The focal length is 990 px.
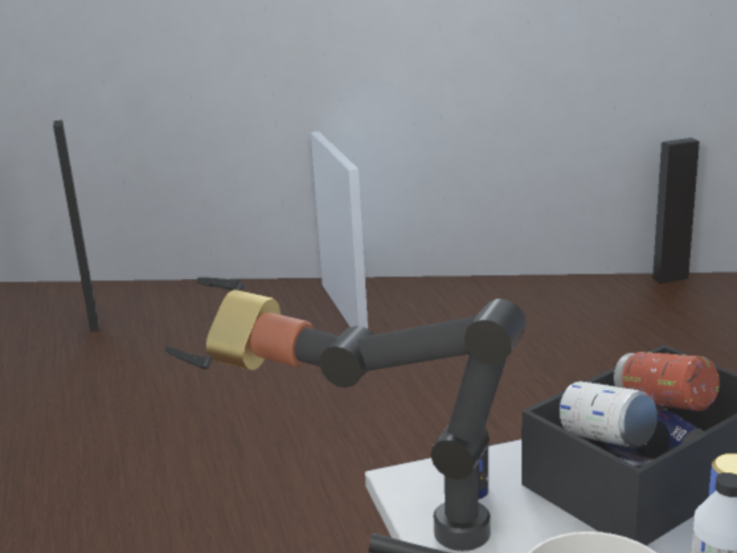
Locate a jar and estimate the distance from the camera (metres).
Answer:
[670, 379], 1.341 metres

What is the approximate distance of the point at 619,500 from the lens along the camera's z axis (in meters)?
1.244

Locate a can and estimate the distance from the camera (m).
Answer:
(609,414), 1.274 m

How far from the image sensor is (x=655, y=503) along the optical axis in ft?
4.085

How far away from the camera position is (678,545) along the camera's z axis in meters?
1.258

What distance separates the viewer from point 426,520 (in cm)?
133.3

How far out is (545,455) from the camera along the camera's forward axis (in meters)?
1.338

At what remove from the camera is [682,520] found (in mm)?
1297

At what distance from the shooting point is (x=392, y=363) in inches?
47.31

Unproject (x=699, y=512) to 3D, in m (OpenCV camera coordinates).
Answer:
(0.372, 0.266, 1.115)

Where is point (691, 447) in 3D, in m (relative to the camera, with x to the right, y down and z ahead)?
(0.410, 0.218, 1.259)

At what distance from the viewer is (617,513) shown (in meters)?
1.254
